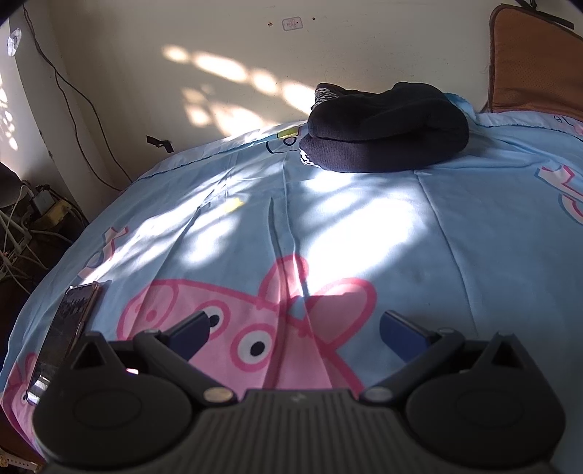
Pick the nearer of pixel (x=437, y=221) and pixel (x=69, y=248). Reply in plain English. Between pixel (x=437, y=221) and pixel (x=69, y=248), the one closer to the camera is pixel (x=437, y=221).
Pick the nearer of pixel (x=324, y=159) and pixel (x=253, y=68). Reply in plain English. Between pixel (x=324, y=159) and pixel (x=253, y=68), the one closer to the camera is pixel (x=324, y=159).
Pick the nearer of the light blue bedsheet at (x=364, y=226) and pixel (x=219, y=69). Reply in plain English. Between the light blue bedsheet at (x=364, y=226) and pixel (x=219, y=69), the one closer to the camera is the light blue bedsheet at (x=364, y=226).
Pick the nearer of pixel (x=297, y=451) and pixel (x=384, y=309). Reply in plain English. Between pixel (x=297, y=451) and pixel (x=384, y=309), the one closer to the camera is pixel (x=297, y=451).
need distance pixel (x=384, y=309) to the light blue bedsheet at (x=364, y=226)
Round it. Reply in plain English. The straight-line distance between pixel (x=384, y=309) and the light blue bedsheet at (x=364, y=226) is 8 centimeters.
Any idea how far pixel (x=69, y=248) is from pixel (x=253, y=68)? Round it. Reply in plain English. A string stretched from pixel (x=69, y=248) to pixel (x=253, y=68) would measure 47 centimeters.
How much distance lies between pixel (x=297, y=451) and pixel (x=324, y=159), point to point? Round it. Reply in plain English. The vector from pixel (x=297, y=451) to pixel (x=324, y=159) has a length of 28 centimeters.
